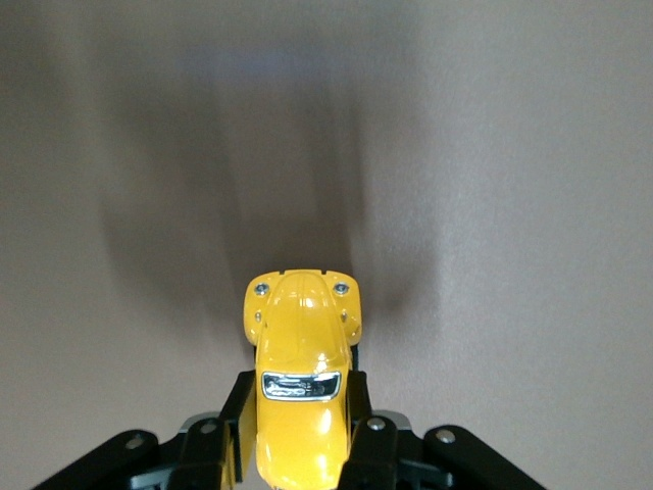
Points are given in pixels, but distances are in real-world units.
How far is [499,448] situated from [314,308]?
11.4cm

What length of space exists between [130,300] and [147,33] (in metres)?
0.110

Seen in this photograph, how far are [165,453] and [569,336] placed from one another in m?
0.159

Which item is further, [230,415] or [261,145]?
[261,145]

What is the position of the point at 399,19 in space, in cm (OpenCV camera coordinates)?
(2.6, -8.2, 14.2)

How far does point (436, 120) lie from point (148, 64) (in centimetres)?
11.3

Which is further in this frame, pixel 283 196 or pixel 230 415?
pixel 283 196

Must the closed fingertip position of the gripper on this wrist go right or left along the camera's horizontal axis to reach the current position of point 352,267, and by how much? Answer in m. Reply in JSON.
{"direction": "right", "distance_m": 0.021}

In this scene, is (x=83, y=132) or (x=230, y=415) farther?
(x=83, y=132)

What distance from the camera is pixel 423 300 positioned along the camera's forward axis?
16.6 centimetres

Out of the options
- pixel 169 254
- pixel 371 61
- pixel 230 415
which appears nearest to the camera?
pixel 230 415

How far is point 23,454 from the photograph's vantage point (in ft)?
0.647

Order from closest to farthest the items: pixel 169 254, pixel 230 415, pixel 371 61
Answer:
pixel 230 415 → pixel 371 61 → pixel 169 254

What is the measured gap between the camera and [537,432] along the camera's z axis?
0.177 metres

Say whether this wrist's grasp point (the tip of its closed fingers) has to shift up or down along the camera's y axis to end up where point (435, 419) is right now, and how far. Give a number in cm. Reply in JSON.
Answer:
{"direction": "down", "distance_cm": 1.9}

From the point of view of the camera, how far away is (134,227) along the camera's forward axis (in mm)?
168

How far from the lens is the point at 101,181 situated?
0.537 feet

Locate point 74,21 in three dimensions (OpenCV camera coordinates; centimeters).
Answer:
(-9.7, -8.6, 15.0)

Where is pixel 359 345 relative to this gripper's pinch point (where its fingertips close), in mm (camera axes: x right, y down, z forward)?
(24, -17, 9)

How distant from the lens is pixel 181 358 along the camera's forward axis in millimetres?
180

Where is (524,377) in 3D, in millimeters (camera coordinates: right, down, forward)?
(86, 57, 171)

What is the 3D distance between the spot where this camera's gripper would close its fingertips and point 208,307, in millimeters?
54

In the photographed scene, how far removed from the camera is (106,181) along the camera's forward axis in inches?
6.44

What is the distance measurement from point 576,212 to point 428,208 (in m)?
0.058

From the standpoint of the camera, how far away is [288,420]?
0.142 m

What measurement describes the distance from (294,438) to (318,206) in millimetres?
88

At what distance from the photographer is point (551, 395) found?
0.172 m
